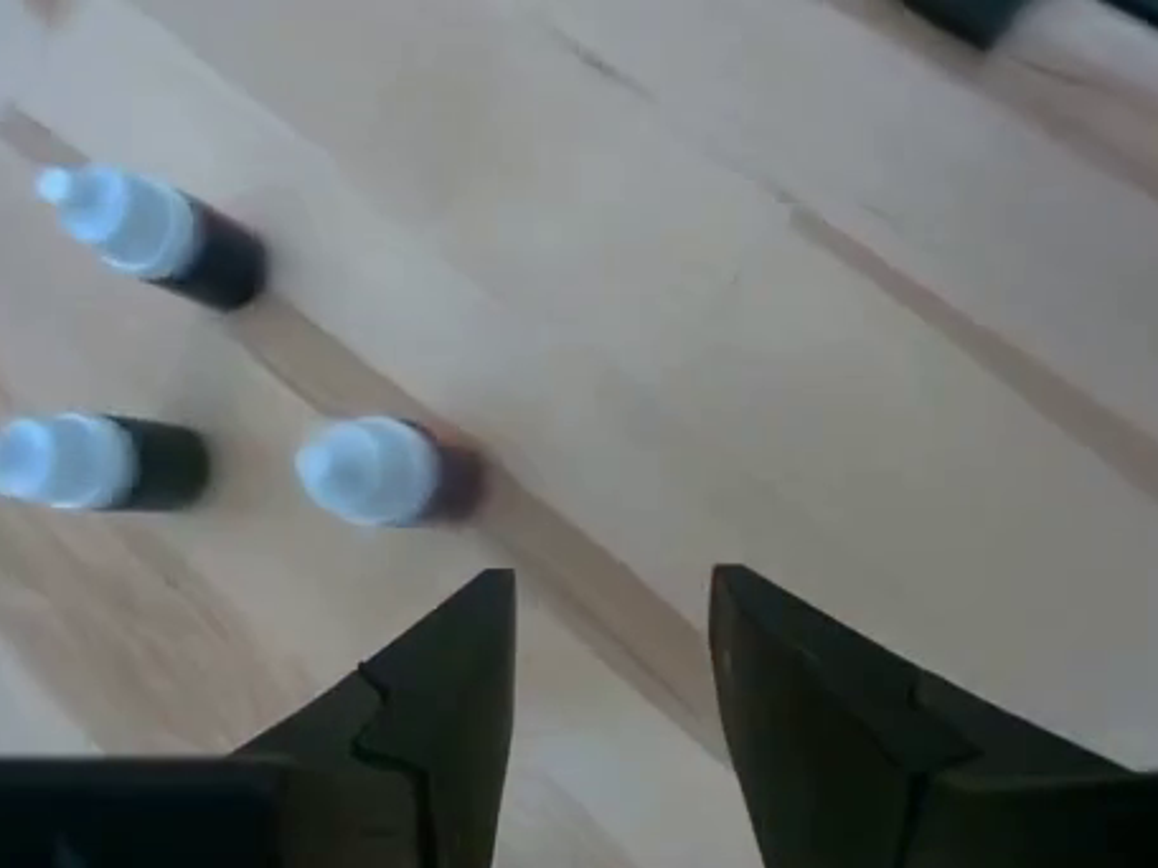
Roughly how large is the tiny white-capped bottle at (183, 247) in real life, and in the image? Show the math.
Actual size ~ 4.8 cm
Opposite edges: (37, 178), (264, 285)
Size in pixels = sqrt((264 - 37)**2 + (285 - 178)**2) = 251 px
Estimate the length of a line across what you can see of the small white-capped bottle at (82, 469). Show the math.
Actual size ~ 1.7 cm
Opposite edges: (82, 414), (82, 508)
Size in pixels = 508 - 414 = 94 px
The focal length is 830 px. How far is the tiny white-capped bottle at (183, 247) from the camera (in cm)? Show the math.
Depth = focal length * actual size / size in pixels = 830 * 4.8 / 251 = 15.9 cm
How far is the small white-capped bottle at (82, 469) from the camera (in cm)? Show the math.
Depth = focal length * actual size / size in pixels = 830 * 1.7 / 94 = 15.0 cm
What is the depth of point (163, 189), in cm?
15.1
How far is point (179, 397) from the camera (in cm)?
18.7
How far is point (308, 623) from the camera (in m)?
0.175
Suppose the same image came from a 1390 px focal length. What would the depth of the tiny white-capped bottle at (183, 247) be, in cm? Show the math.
Depth = focal length * actual size / size in pixels = 1390 * 4.8 / 251 = 26.6 cm
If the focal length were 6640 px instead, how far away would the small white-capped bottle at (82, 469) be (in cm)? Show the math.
Depth = focal length * actual size / size in pixels = 6640 * 1.7 / 94 = 120.1 cm
